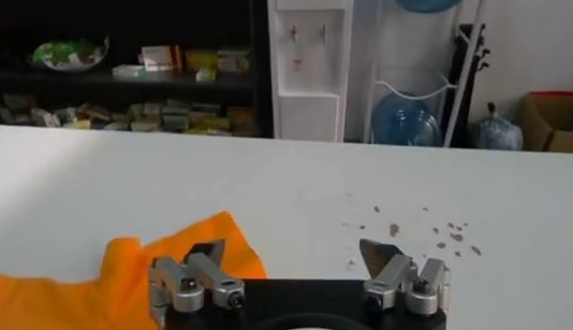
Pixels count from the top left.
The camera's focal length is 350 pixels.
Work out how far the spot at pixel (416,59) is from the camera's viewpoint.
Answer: I'd say 1.65 metres.
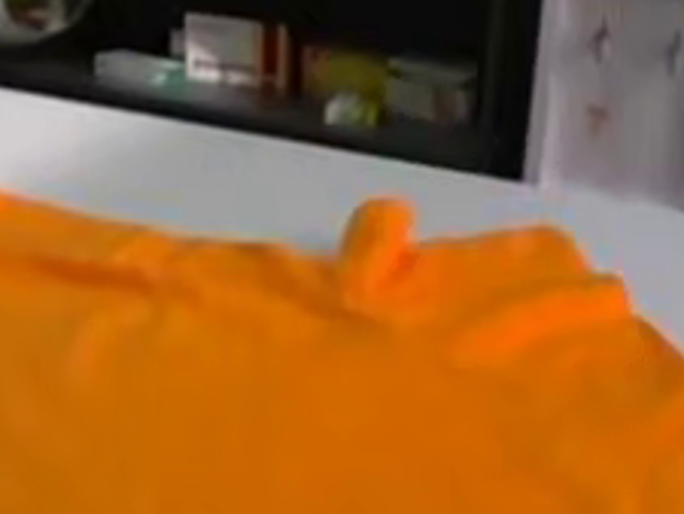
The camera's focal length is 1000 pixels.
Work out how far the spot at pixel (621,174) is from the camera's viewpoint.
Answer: I'd say 1.52 metres.
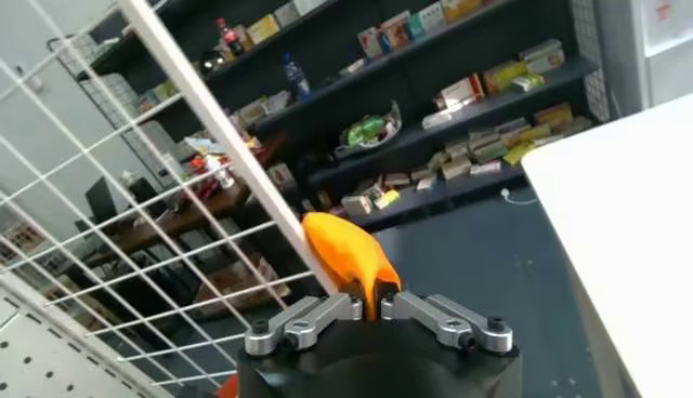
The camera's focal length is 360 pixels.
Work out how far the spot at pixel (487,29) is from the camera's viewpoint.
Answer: I'd say 1.57 metres.
